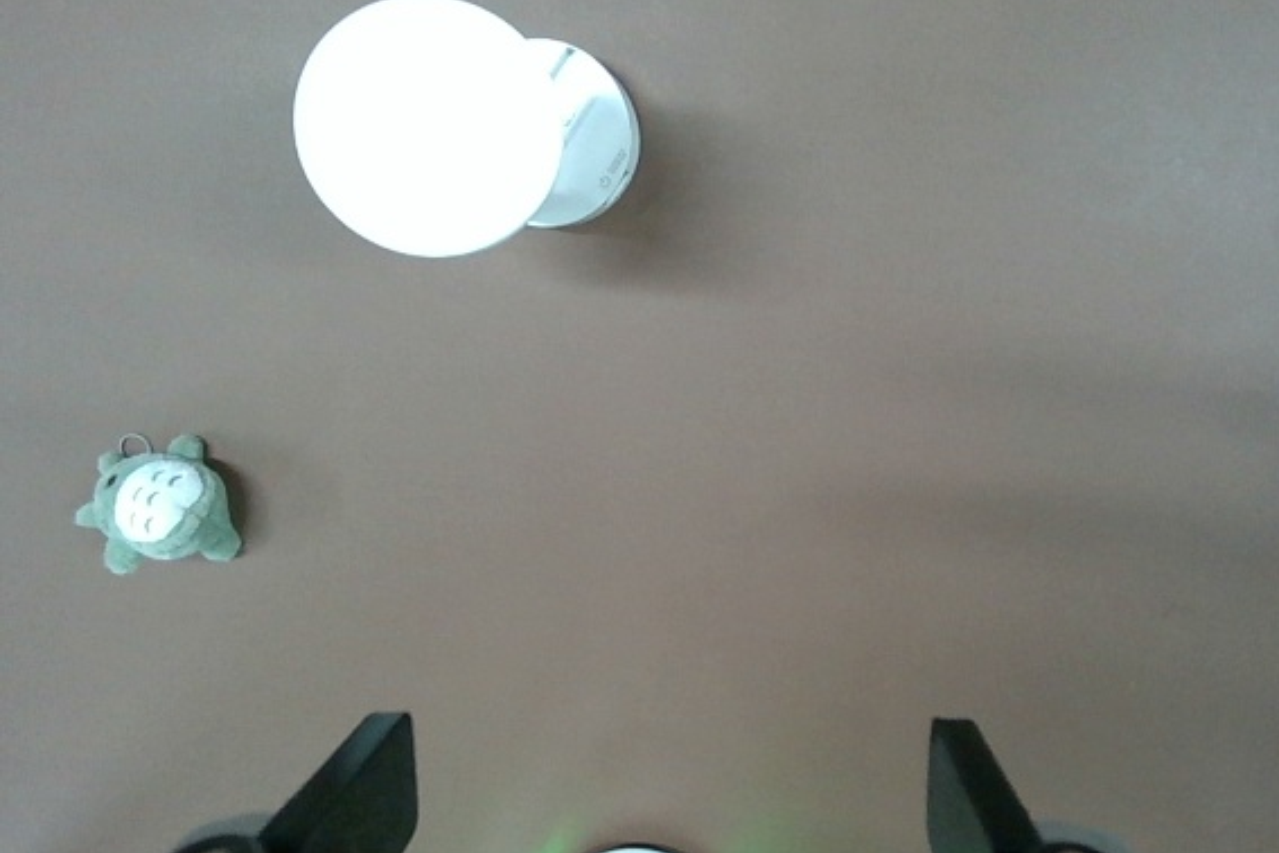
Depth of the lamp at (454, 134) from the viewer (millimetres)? About 386 millimeters.
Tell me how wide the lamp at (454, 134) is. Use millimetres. About 110 millimeters.
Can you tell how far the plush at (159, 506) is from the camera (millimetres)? About 615 millimeters.
